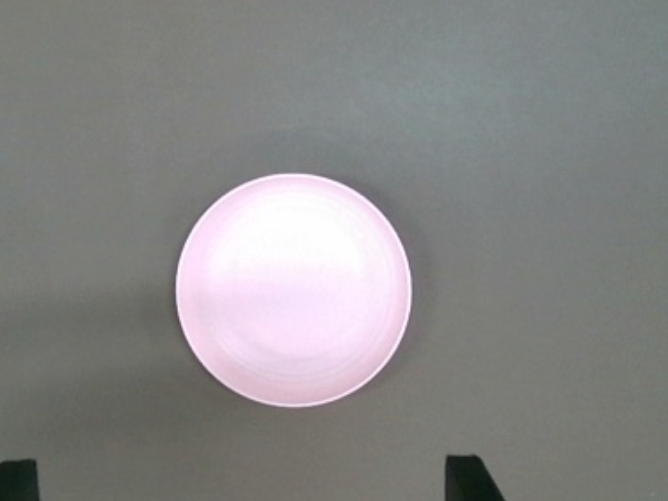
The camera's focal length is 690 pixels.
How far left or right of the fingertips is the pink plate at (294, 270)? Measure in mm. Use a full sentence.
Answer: Laterally, the pink plate at (294, 270) lies away from the gripper tips by 19mm right.
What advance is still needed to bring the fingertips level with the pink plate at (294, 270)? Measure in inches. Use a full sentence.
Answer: The approach-axis offset between the TCP and the pink plate at (294, 270) is 16.8in.
